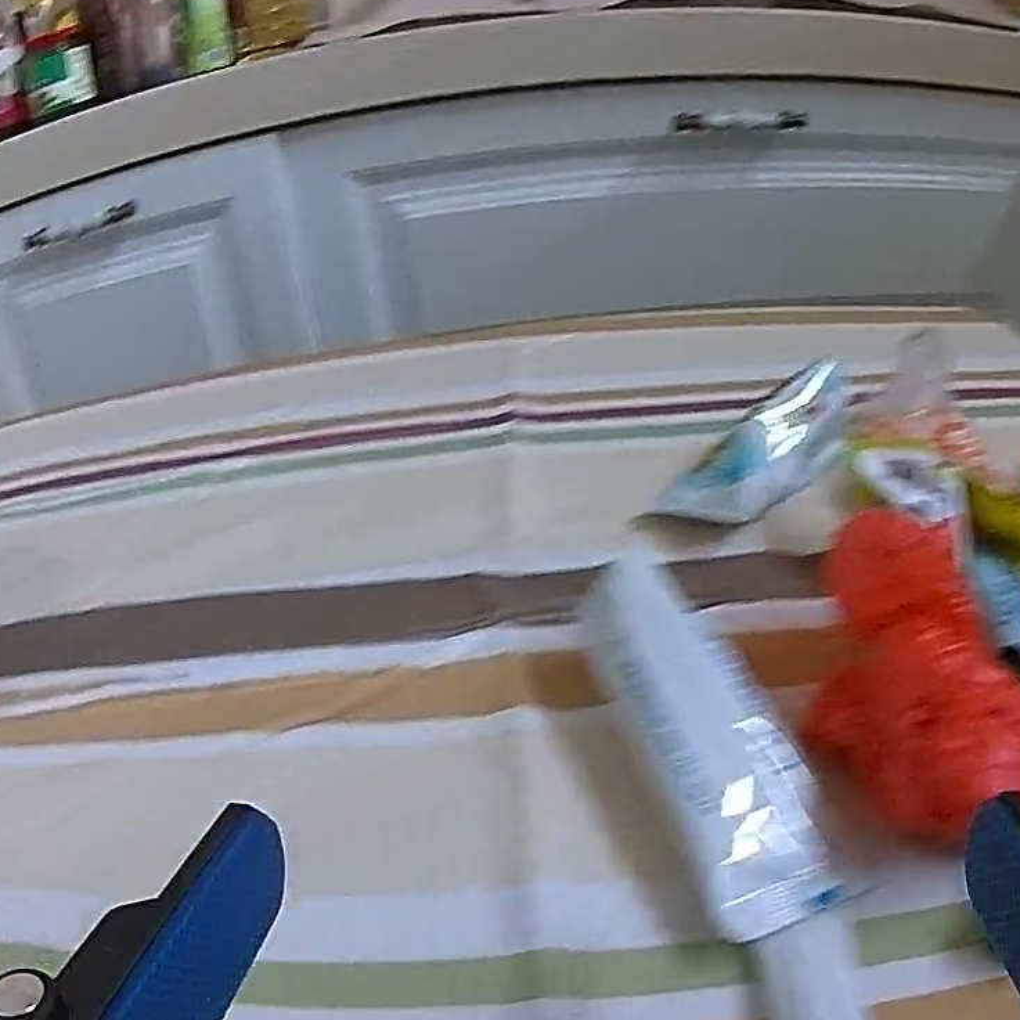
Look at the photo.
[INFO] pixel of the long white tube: (735, 838)
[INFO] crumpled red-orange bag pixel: (916, 712)
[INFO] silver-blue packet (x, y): (763, 457)
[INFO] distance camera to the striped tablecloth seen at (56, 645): 25.7 cm.
